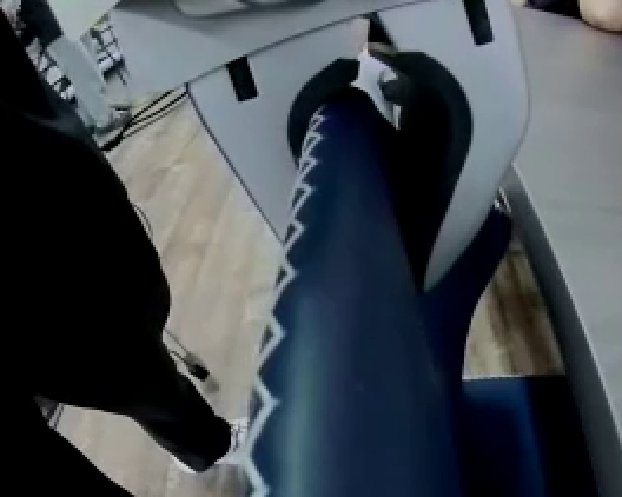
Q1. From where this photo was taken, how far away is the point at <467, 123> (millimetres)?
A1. 109 mm.

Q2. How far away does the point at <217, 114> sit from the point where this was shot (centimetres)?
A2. 11.2 cm.

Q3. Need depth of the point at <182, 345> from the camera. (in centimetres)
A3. 107.7 cm.

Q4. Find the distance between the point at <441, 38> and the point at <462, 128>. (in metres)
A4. 0.028 m.

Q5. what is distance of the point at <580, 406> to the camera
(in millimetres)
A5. 105 mm.

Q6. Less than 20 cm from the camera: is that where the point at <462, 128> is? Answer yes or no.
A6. Yes.

